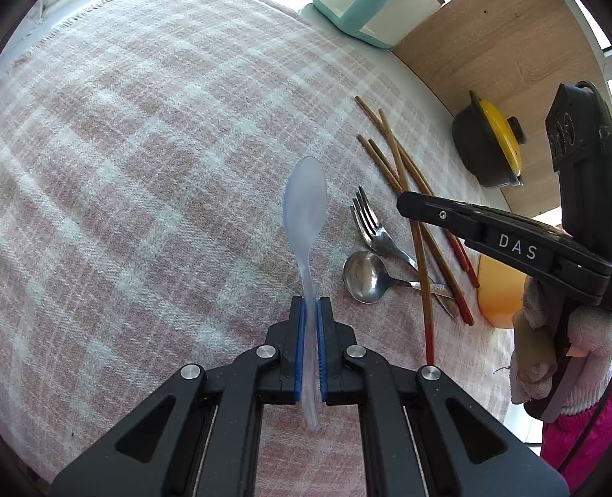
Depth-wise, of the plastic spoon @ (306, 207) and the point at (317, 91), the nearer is the plastic spoon @ (306, 207).
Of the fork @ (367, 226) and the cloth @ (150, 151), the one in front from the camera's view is the cloth.
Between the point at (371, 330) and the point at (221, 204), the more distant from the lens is the point at (371, 330).
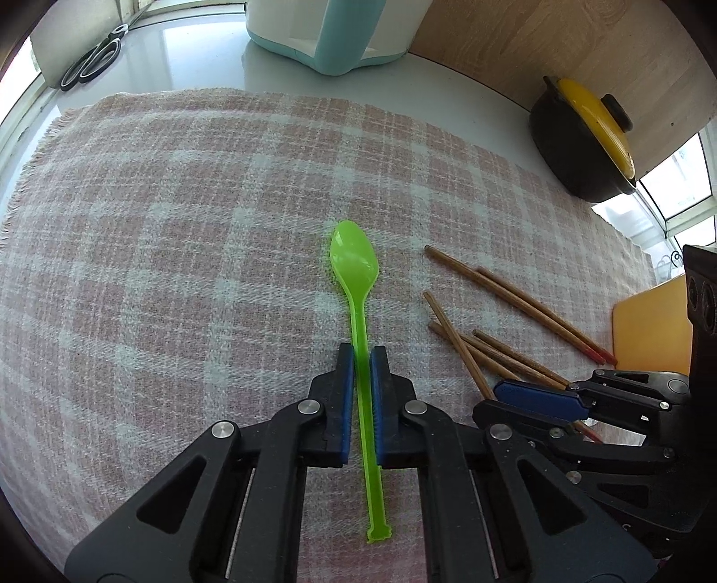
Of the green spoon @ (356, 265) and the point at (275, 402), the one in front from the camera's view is the point at (275, 402).
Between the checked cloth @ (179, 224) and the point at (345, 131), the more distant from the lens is the point at (345, 131).
